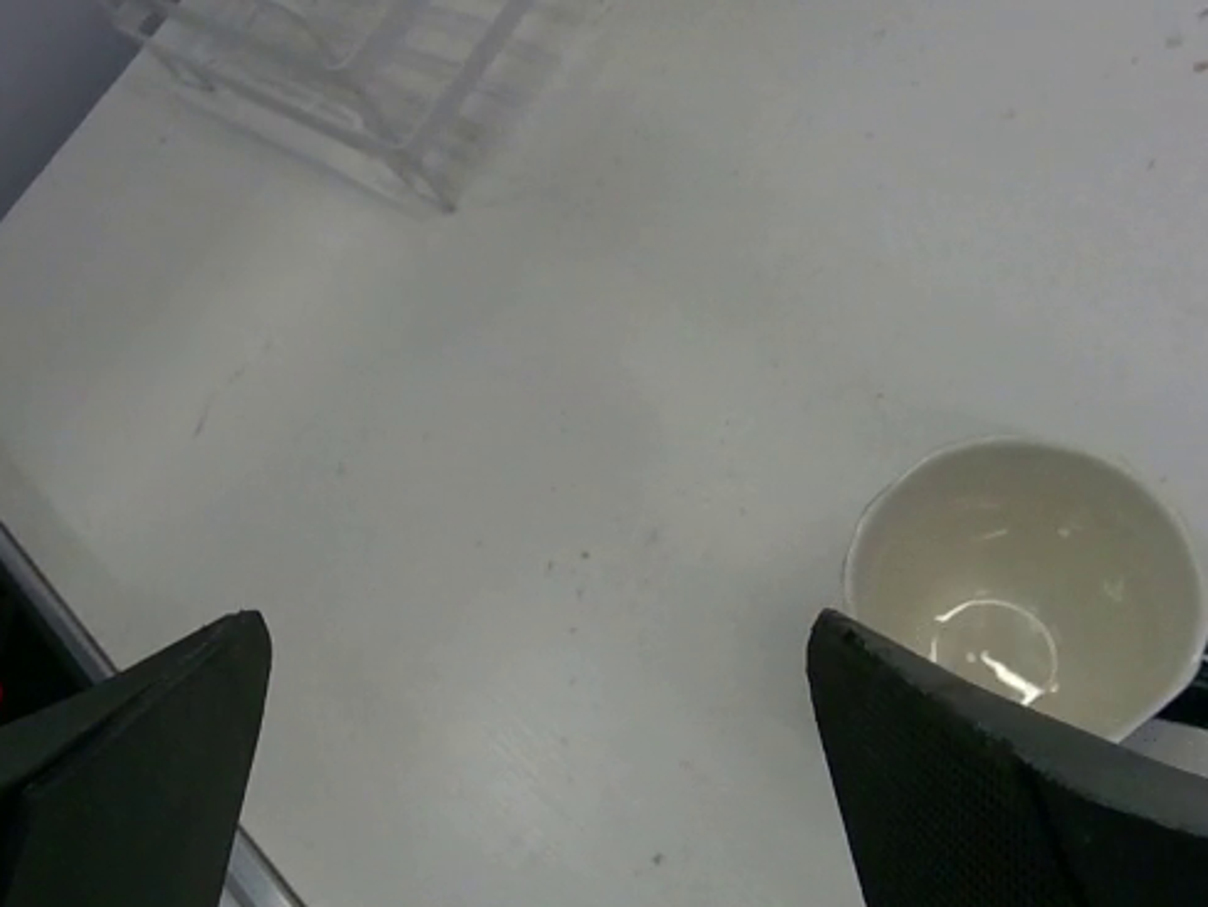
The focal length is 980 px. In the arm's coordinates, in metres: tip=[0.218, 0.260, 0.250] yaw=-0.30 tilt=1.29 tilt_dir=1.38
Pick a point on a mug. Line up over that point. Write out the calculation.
Mug: at (1023, 564)
Spot straight below the gripper: (778, 777)
Offset right in the image ≈ 0.083 m
Offset up in the image ≈ 0.042 m
Image right, in the arm's axes = (cos(yaw), sin(yaw)) = (cos(-0.30), sin(-0.30)) = (0.955, -0.296)
Image up, in the arm's axes = (-sin(yaw), cos(yaw)) = (0.296, 0.955)
Move = offset right × image right + offset up × image up = 0.083 × (0.955, -0.296) + 0.042 × (0.296, 0.955) = (0.092, 0.016) m
New position = tip + move = (0.218, 0.260) + (0.092, 0.016) = (0.310, 0.276) m
Distance to move = √(0.092² + 0.016²) = 0.093 m
Lined up before the move (within 0.02 m)? 0.093 ≥ 0.02, so no
